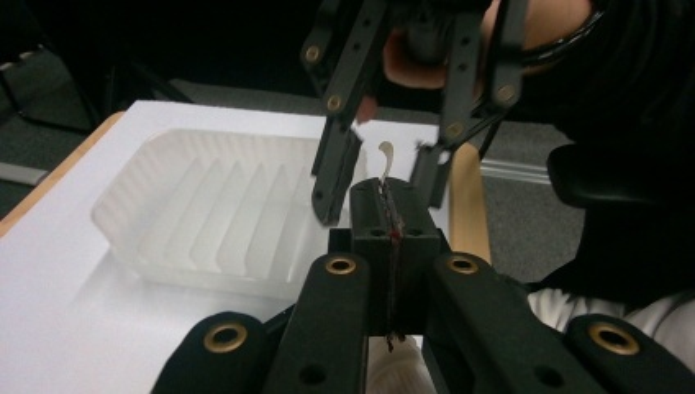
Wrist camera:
Please tell me the depth of pixel 17,142 as seen from the camera.
1: 1424 mm
2: 2051 mm
1

Pixel 59,63 is how far from the plastic tray at 204,214?
1: 1424 mm
2: 2137 mm
3: 949 mm
2

I wonder if the plastic tray at 204,214 is further away from the camera than pixel 59,63.
1: No
2: Yes
1

